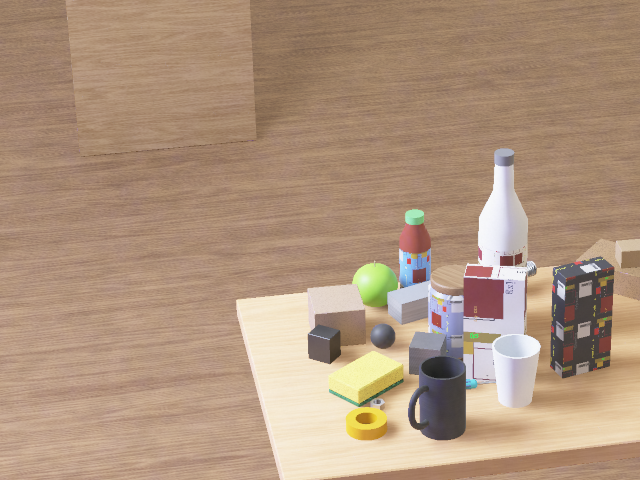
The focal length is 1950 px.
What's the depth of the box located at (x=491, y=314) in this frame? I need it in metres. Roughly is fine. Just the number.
2.9

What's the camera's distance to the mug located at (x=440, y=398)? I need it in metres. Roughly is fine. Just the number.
2.8

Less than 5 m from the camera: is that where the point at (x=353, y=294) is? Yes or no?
yes

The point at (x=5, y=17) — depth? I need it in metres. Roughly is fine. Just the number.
7.0

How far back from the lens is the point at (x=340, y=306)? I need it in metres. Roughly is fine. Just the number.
3.0

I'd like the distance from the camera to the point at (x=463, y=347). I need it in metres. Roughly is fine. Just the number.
2.9

